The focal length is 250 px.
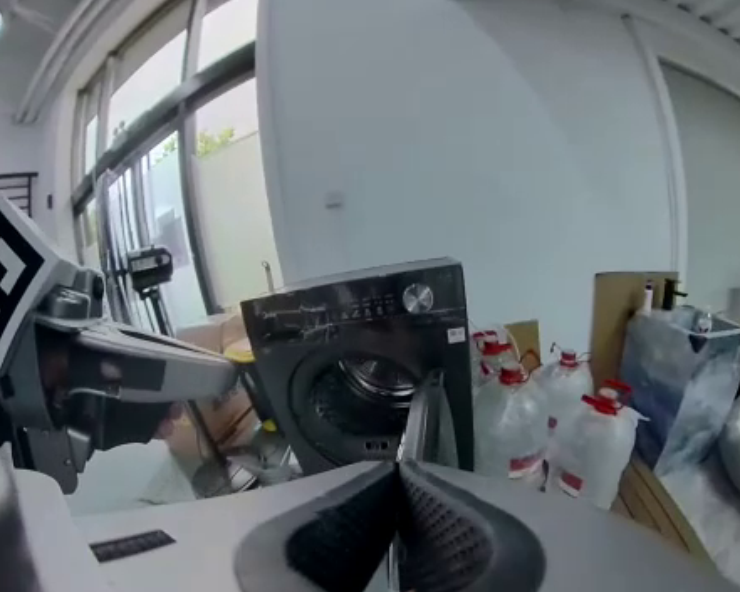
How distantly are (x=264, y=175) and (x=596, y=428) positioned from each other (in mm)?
1972

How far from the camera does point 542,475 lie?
0.684 metres

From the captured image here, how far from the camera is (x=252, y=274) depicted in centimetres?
199.2

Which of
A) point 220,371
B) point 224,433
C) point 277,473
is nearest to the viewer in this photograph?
point 220,371

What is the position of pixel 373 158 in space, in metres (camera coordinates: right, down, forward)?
(0.007, -0.740, 1.309)

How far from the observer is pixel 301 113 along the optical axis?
1.350m

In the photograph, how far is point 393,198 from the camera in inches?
52.17

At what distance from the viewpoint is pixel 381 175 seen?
1.316 metres

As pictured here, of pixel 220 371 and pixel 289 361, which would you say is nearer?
pixel 220 371

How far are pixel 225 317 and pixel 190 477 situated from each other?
40.73 inches

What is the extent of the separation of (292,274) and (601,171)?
185.5 cm

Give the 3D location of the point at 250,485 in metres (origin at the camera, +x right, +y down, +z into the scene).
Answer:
(-0.618, 0.907, 1.002)

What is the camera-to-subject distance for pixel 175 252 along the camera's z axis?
211.7 centimetres

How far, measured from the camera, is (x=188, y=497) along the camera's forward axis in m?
0.961

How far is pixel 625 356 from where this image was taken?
1.040 metres

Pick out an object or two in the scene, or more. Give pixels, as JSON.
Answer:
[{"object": "door", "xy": [427, 415]}]

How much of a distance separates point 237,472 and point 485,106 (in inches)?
91.02

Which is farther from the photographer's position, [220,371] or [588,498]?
[588,498]
